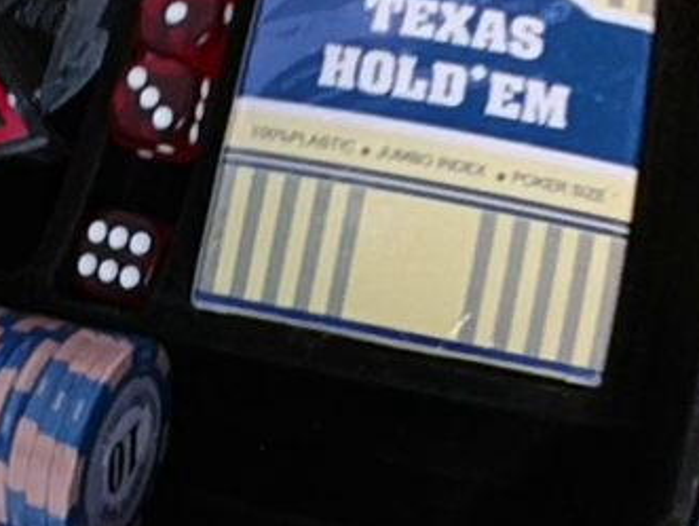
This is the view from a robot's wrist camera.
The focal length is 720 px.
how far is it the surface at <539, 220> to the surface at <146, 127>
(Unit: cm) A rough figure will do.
Going straight from the surface at <539, 220> to the surface at <146, 127> covers 7 centimeters.
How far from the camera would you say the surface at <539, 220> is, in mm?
The z-distance from the camera to the surface at <539, 220> is 107 millimeters.
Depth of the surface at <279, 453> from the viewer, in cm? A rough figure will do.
The surface at <279, 453> appears at a camera distance of 12 centimeters.
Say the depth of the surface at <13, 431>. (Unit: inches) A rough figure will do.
From the viewpoint of this photo, the surface at <13, 431> is 4 inches away.
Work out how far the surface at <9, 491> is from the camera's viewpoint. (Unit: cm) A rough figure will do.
The camera is separated from the surface at <9, 491> by 9 centimeters.
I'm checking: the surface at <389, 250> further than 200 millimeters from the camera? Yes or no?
No.
